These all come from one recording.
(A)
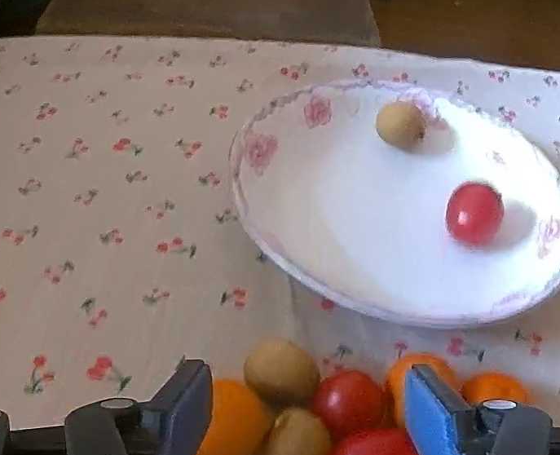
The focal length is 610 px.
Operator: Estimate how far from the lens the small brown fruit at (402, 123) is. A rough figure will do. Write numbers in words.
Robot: thirty-five centimetres
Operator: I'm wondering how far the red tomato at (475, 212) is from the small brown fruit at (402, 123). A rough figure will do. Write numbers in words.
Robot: eight centimetres
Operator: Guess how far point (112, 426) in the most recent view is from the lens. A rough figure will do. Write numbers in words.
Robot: ten centimetres
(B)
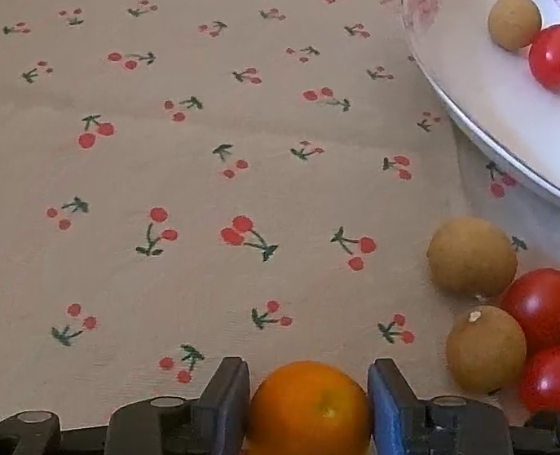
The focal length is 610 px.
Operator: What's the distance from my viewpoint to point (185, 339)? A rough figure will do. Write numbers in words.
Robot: eighteen centimetres
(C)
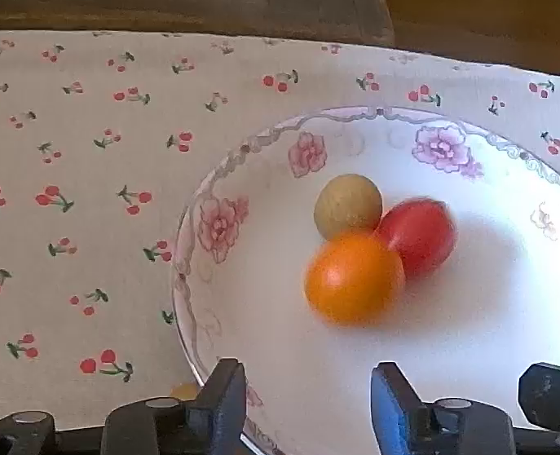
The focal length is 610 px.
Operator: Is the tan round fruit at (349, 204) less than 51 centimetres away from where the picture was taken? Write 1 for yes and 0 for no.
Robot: 1
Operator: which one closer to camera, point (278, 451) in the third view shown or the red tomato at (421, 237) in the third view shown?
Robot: point (278, 451) in the third view shown
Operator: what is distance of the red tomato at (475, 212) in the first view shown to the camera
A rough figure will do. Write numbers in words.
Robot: thirty centimetres
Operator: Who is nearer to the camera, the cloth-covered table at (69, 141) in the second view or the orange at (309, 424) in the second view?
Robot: the orange
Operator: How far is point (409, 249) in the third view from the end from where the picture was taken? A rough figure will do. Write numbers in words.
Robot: thirty-one centimetres
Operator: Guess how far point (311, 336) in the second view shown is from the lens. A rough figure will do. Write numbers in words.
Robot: nineteen centimetres
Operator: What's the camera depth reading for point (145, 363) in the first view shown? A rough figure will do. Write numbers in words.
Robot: twenty-five centimetres
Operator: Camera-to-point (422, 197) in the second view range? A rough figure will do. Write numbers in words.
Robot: twenty-three centimetres
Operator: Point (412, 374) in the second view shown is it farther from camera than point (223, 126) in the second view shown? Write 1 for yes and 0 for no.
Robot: 0
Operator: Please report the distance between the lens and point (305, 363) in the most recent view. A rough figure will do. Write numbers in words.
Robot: twenty-two centimetres
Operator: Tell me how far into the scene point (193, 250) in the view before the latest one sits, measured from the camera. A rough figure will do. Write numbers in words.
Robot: nineteen centimetres
